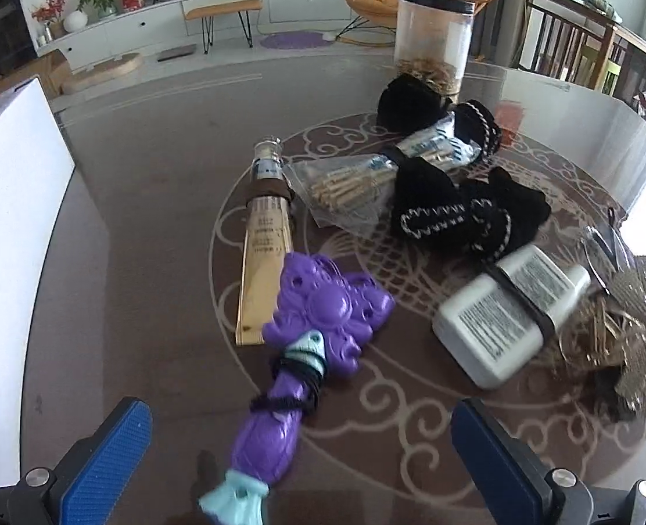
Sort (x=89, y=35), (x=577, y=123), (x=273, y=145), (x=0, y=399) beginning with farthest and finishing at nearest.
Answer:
(x=89, y=35)
(x=577, y=123)
(x=273, y=145)
(x=0, y=399)

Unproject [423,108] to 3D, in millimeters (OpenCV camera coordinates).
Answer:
(81, -125, 263)

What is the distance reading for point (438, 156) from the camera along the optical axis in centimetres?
21.4

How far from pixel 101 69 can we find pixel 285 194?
2.60 metres

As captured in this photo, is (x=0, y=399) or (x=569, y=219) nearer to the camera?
(x=0, y=399)

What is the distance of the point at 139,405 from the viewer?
96mm

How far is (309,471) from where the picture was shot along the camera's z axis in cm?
12.5

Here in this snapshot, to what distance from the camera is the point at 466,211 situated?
0.17 m

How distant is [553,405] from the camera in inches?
5.54

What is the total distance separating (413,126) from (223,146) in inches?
6.06

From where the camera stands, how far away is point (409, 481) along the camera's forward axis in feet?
0.40

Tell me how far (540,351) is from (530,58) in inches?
102.44

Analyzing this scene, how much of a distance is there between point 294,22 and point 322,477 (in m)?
2.76

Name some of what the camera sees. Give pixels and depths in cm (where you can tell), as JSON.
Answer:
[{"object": "long beige box", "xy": [262, 267], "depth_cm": 17.4}, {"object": "clear canister", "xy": [433, 40]}, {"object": "glittery hair clip", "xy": [622, 336]}, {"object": "purple toy wand", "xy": [301, 353], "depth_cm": 13.4}]

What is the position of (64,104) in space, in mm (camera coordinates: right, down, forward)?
(-1628, -1083, 1711)

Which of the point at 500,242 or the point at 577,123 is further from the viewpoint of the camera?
the point at 577,123

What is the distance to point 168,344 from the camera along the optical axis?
15.9 centimetres

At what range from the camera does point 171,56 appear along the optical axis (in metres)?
2.01
